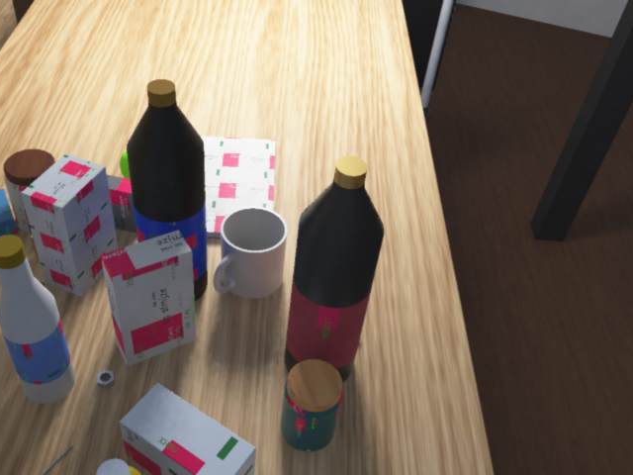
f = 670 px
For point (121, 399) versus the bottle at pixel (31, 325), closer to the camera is the bottle at pixel (31, 325).
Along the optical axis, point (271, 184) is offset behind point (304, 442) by 327 mm.
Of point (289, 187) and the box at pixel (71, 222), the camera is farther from point (289, 187).
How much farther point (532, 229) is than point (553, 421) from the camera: 557 mm.
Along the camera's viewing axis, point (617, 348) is 2114 mm out.
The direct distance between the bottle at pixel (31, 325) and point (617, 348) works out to 1904 mm.
